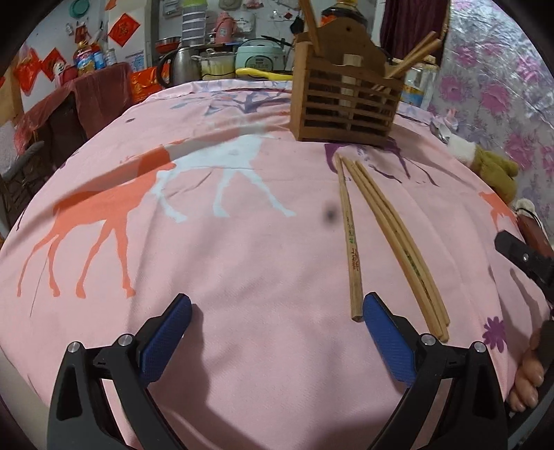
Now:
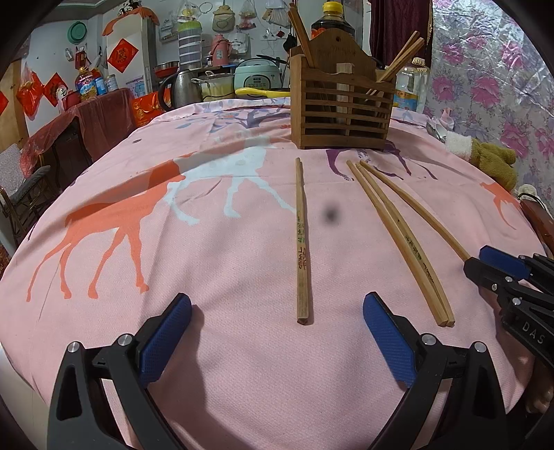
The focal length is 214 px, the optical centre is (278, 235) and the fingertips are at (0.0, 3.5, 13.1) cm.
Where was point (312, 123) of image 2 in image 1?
[313, 115]
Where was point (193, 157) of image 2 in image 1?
[185, 144]
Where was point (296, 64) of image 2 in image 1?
[301, 52]
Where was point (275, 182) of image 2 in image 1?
[269, 177]
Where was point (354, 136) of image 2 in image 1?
[355, 131]
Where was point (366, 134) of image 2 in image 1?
[368, 130]
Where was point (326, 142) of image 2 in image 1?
[325, 135]
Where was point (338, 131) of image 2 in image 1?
[339, 125]
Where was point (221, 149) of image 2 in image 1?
[214, 136]
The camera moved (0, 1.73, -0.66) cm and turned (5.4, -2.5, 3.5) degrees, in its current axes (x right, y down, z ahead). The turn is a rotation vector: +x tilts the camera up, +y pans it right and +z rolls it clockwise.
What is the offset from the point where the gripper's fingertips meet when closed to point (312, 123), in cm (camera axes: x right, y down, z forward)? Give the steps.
Same point in image 1: (313, 115)
Lens distortion: too large to triangulate
Depth by eye ≈ 25.0 cm
Right of the camera ≈ 4.5 cm
Down from the camera ≈ -14.8 cm
Offset = (right, down, depth) - fingertips = (4.5, -14.8, 25.0) - (0.0, 3.5, 13.1) = (4.5, -18.3, 11.9) cm
Between the fingers? no
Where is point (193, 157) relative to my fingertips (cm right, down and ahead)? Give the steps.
Same point in image 1: (185, 144)
Lens distortion: too large to triangulate
Depth by eye ≈ 23.8 cm
Right of the camera ≈ -10.5 cm
Down from the camera ≈ -9.8 cm
Offset = (right, down, depth) - fingertips = (-10.5, -9.8, 23.8) - (0.0, 3.5, 13.1) = (-10.5, -13.3, 10.7) cm
Between the fingers? no
